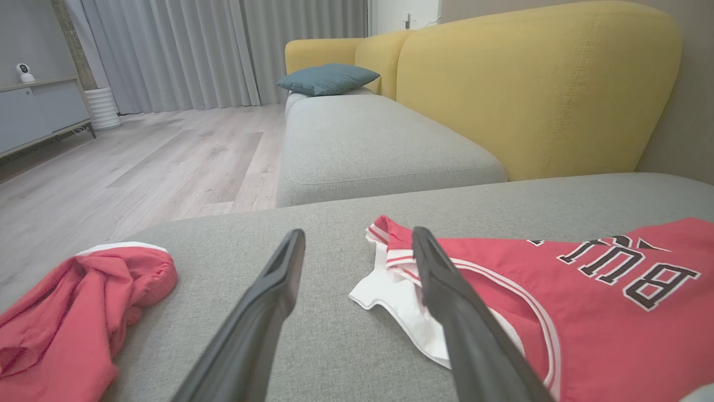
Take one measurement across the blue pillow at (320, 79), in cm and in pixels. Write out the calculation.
Physical size ≈ 66.0 cm
Edges: (276, 83), (379, 75)
Apparent size = √((379 - 276)² + (83 - 75)²) = 103 px
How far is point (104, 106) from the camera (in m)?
2.448
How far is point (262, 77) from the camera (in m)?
3.311
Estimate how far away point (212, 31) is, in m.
2.964
